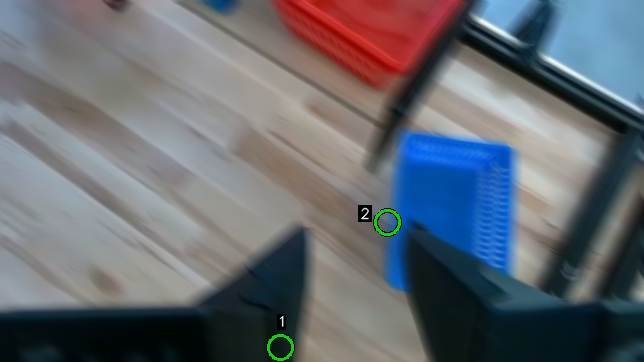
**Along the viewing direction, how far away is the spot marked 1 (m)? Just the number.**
0.065

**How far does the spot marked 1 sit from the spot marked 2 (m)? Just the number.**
0.314

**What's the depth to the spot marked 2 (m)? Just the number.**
0.370

